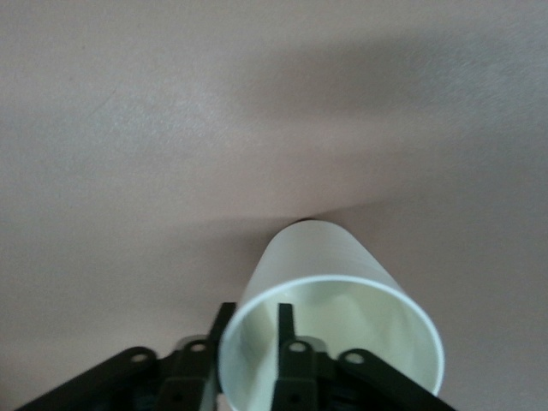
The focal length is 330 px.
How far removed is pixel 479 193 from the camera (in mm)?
176

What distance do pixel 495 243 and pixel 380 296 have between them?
0.260 feet

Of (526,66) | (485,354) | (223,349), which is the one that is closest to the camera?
(223,349)

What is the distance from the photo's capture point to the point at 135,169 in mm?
180

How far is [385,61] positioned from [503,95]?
0.198 feet

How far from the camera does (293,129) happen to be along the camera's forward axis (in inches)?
6.71

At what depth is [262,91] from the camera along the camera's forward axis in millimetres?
165

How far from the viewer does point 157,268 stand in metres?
0.20

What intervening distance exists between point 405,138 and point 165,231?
0.461 ft

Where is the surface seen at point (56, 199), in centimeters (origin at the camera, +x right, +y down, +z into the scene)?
(-12.6, -0.6, 18.8)

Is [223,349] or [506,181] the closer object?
[223,349]

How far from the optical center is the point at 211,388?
101 millimetres

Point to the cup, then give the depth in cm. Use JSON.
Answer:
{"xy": [330, 300], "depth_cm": 19.4}

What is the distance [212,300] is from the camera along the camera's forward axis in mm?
204

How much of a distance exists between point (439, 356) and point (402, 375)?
1.6cm

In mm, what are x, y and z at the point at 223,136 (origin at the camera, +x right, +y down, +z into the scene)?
(-28, -38, 173)

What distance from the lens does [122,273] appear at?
20.1 cm

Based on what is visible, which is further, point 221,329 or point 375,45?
point 375,45
